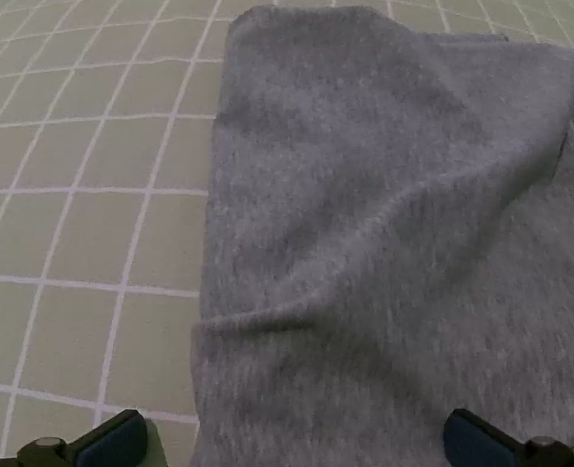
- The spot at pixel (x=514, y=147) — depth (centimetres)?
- 19 cm.
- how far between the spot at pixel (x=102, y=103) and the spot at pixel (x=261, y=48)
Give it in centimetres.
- 9 cm.
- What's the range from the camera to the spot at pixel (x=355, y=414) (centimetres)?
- 13 cm.
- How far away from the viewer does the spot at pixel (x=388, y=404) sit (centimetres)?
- 13 cm.
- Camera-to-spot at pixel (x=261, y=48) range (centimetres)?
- 22 cm.
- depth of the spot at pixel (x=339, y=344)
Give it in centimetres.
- 14 cm.
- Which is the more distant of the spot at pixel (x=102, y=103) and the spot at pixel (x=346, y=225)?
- The spot at pixel (x=102, y=103).
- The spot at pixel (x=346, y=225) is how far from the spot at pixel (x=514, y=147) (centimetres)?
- 9 cm.
